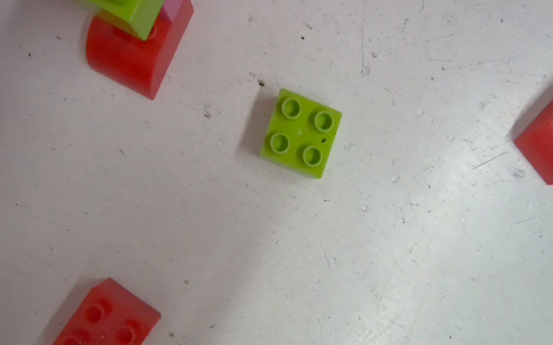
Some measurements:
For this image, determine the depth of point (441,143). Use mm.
212 millimetres
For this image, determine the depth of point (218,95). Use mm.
207 millimetres
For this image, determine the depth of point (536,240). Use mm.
212 millimetres
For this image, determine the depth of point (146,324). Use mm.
185 millimetres
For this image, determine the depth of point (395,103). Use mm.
211 millimetres
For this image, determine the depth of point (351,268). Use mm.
207 millimetres
